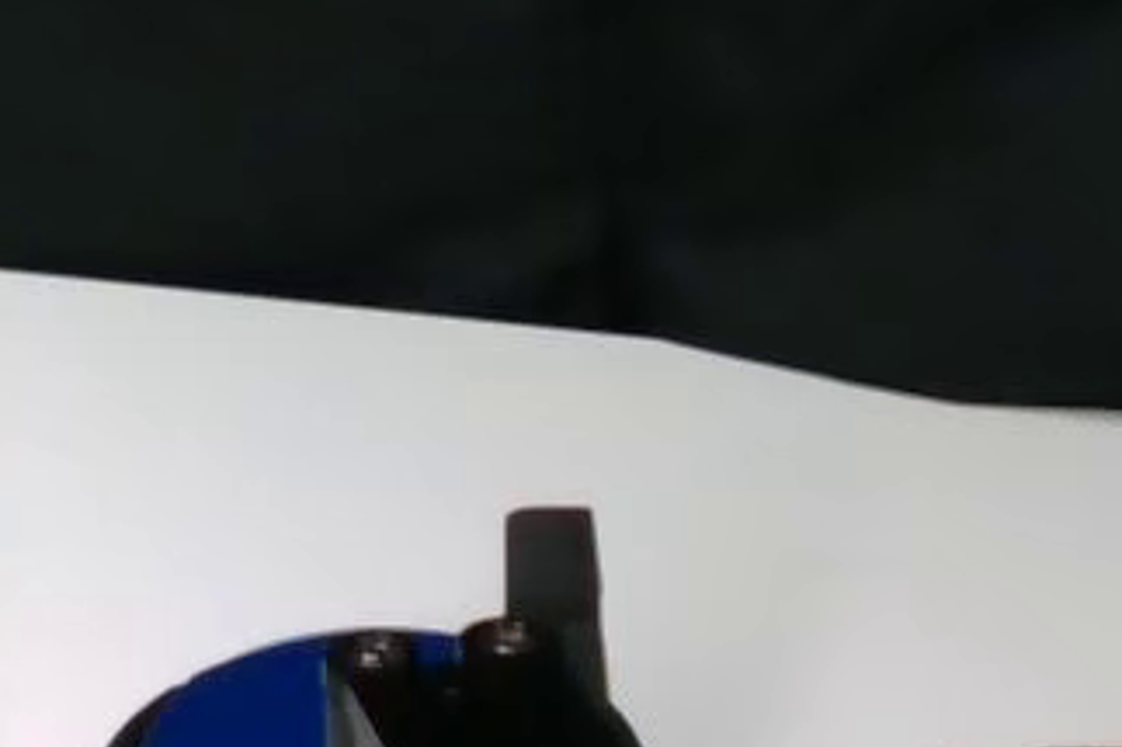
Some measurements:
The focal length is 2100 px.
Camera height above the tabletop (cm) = 20.2
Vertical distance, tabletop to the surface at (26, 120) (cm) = 4.9
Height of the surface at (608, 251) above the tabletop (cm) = 1.7
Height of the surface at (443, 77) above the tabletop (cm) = 6.5
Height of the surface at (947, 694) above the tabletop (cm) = 0.0
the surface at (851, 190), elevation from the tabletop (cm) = 4.9
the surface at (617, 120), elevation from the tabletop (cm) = 5.5
